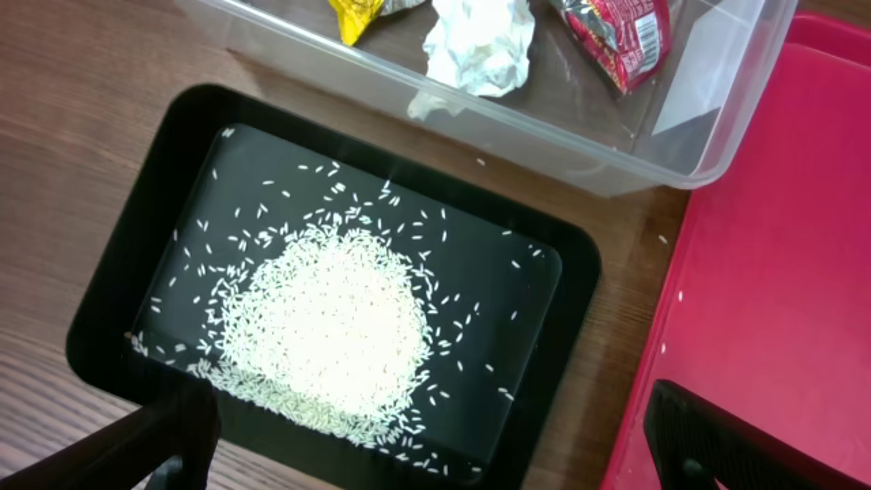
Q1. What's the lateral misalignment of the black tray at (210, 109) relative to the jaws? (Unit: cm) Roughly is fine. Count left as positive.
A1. 14

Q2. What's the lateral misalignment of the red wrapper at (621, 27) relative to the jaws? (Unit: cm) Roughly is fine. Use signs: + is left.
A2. -11

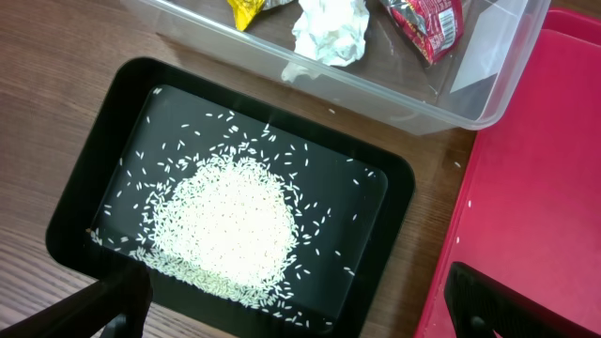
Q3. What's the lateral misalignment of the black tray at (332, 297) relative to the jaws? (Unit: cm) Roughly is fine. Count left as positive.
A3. -3

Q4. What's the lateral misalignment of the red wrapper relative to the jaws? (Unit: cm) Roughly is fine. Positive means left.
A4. -11

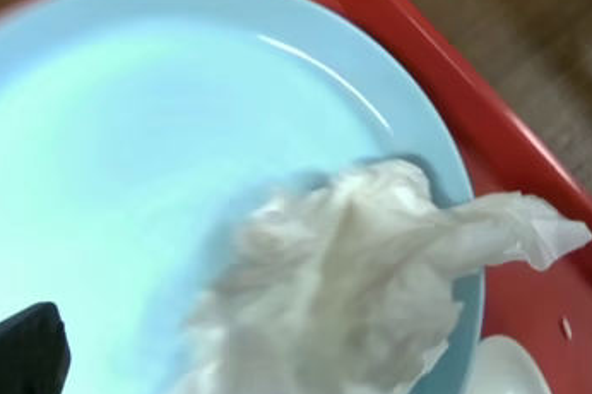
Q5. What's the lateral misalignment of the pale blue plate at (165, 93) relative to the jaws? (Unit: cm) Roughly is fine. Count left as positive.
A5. 6

